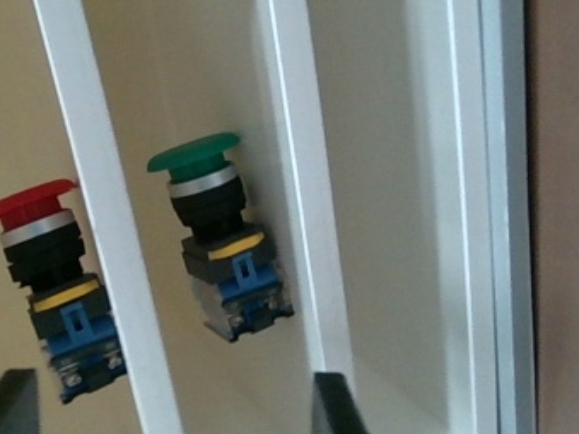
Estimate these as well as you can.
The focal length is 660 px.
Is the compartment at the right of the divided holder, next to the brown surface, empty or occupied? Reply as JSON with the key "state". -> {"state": "empty"}
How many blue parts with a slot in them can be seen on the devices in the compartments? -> Two blue parts
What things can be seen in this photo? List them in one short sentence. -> There is a red-capped push button, a green-capped push button, pale dividers forming compartments, a brown surface at the right, and dark gripper fingertips at the bottom.
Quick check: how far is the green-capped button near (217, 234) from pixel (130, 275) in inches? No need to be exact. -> approximately 3 in
